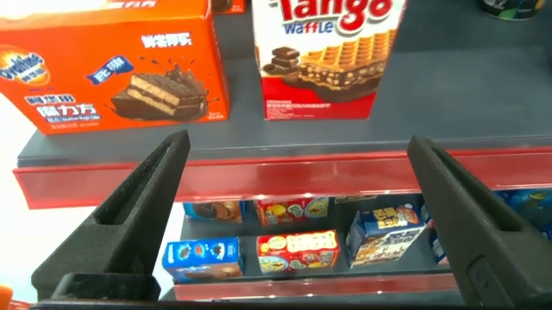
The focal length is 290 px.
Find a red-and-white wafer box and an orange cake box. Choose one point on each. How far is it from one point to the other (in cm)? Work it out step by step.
Red-and-white wafer box: at (323, 52), depth ~ 19.8 cm
Orange cake box: at (113, 64), depth ~ 19.8 cm
Offset across the image ~ 14.6 cm
Depth offset = 19.8 - 19.8 = 0.0 cm
Total distance = sqrt(offset across the image**2 + depth offset**2) = sqrt(14.6**2 + 0.0**2) = 14.6 cm
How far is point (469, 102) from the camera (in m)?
0.267
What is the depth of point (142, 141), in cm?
23.8
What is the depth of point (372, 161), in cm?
23.1
